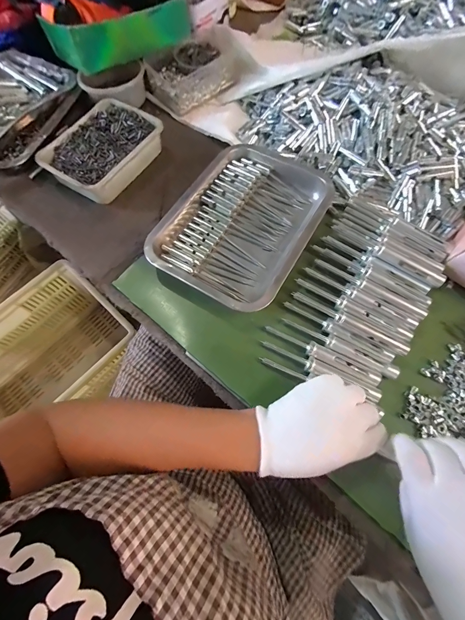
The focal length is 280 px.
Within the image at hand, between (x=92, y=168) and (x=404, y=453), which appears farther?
(x=92, y=168)

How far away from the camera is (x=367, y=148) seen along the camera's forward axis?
1.359 feet

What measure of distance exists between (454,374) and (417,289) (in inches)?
4.40

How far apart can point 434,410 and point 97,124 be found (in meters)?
0.629

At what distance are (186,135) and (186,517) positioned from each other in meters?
0.560

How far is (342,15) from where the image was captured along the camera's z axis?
0.561 metres

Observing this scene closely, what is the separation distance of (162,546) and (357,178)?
503 millimetres

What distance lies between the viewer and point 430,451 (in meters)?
0.243

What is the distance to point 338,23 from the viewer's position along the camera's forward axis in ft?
1.848

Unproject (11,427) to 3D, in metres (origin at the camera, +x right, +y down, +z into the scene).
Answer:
(-0.207, 0.110, 0.259)

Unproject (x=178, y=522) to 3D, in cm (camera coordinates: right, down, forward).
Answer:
(-4.1, 16.1, 20.9)

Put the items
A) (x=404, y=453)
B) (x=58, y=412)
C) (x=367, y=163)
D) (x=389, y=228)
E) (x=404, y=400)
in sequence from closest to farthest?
(x=404, y=453) < (x=58, y=412) < (x=404, y=400) < (x=389, y=228) < (x=367, y=163)

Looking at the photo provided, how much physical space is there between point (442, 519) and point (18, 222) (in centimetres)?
117.0

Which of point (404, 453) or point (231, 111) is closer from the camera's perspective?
point (404, 453)

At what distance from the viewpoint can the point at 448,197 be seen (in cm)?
41.9

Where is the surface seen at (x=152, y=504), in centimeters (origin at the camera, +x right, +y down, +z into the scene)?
(-6.0, 14.6, 20.8)

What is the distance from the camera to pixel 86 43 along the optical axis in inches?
18.05

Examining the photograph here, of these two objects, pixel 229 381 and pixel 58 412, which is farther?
pixel 229 381

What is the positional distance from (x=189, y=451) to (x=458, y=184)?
53.6cm

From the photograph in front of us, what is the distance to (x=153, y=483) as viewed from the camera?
0.240 meters

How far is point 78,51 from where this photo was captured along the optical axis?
0.462 metres

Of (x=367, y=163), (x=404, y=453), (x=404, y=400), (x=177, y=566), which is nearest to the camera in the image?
(x=177, y=566)

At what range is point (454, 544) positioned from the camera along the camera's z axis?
20.7 cm
